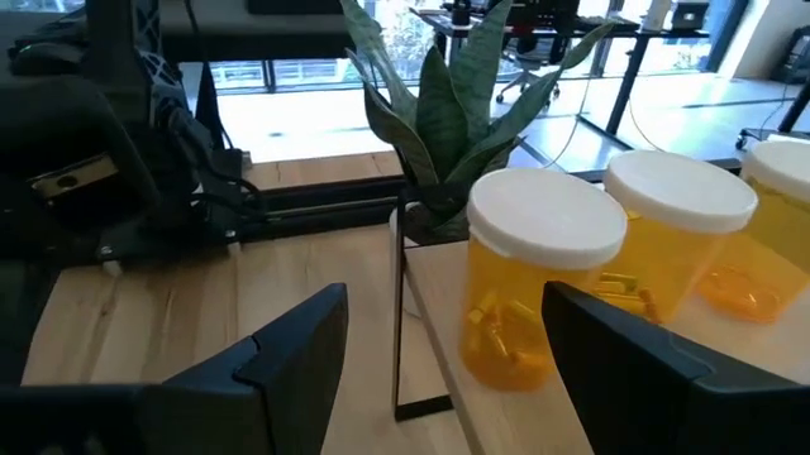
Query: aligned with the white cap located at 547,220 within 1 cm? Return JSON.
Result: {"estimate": false}
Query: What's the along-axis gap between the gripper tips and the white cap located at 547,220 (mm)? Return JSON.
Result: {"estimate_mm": 12}
